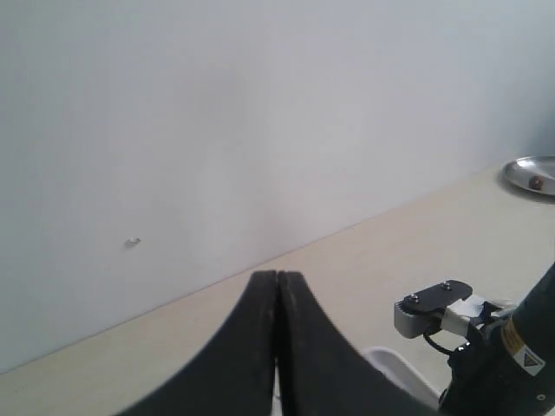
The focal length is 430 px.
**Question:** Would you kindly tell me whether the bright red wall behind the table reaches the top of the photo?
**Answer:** The wall does reach the top of the photo, but it is white or pale grey rather than bright red.

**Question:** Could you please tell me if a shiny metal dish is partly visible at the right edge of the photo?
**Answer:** Yes, it is

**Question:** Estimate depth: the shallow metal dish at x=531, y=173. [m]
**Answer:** 0.879 meters

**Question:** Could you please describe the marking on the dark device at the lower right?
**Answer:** A tan-brown patch

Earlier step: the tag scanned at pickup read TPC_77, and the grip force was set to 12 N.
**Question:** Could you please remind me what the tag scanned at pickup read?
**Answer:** The tag scanned at pickup read TPC_77.

